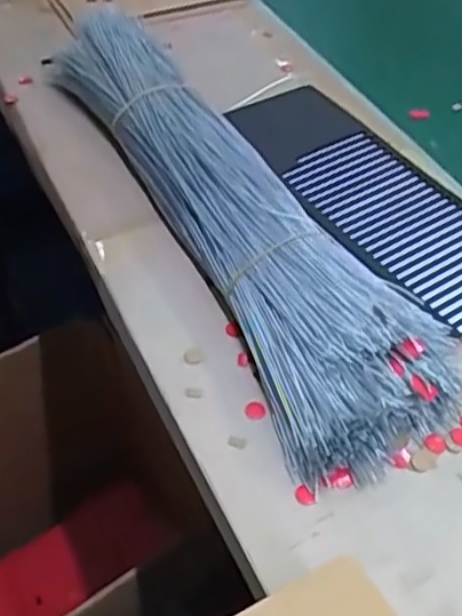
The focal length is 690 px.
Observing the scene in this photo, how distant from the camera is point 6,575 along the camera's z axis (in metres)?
1.082

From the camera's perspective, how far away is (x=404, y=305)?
0.469m

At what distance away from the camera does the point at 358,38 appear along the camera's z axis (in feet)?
4.211

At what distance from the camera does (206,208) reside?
0.558m

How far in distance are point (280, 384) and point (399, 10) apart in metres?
0.978

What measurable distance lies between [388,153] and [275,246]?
219 millimetres

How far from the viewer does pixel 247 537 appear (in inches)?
16.17

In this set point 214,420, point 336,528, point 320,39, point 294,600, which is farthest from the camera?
point 320,39

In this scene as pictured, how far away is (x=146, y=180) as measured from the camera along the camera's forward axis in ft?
2.045

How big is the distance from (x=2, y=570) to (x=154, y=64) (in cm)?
80.9

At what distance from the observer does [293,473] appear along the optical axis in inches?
17.25

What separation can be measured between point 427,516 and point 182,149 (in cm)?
35.2

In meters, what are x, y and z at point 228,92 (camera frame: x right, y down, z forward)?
(-0.003, -0.266, 0.876)

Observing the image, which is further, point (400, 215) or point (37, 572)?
point (37, 572)

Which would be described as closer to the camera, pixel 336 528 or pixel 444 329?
pixel 336 528

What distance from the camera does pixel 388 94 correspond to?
142.2cm

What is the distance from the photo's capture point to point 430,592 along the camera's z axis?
1.281 feet

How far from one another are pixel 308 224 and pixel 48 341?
48.2 cm

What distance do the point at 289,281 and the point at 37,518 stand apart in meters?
0.780

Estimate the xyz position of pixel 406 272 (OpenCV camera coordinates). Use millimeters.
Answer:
(167, -34, 654)

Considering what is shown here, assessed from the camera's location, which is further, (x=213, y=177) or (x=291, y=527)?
(x=213, y=177)

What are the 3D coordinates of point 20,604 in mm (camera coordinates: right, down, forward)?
(-336, 472, 1098)

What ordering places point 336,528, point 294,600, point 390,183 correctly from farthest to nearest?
point 390,183
point 336,528
point 294,600
